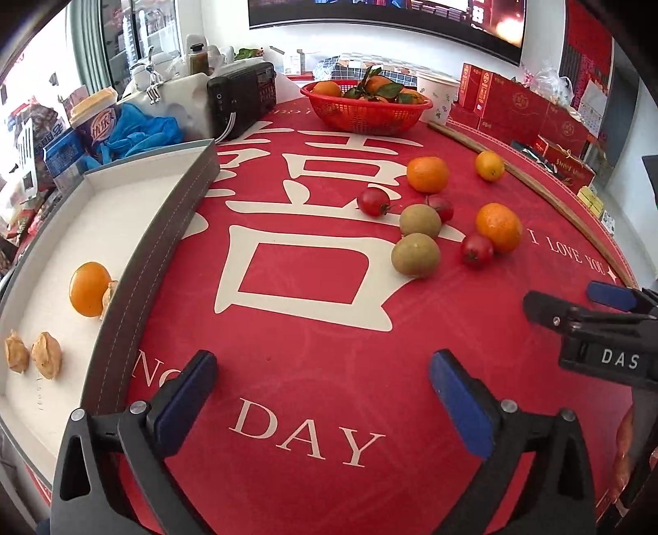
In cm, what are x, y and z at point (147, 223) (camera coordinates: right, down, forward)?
(-14.8, -4.9, 17.2)

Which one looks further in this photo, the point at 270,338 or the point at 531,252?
the point at 531,252

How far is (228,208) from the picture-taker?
0.183m

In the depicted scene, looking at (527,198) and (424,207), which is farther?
(527,198)

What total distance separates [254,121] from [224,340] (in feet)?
1.030

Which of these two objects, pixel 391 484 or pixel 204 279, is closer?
pixel 391 484

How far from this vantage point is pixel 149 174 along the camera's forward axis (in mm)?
210

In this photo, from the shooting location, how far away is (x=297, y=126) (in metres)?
0.287

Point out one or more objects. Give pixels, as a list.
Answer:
- white tray (62, 255)

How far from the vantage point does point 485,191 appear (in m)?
0.205

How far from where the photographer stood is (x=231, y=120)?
23.8 centimetres

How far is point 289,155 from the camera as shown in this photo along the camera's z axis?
0.763 feet

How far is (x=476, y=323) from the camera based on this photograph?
124mm

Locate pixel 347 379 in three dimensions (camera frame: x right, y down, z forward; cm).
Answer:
(1.1, 4.5, 10.9)

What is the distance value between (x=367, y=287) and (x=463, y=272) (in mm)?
66

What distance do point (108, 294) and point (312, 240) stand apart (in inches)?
5.16

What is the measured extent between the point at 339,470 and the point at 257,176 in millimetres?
223

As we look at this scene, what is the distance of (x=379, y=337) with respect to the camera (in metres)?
0.122
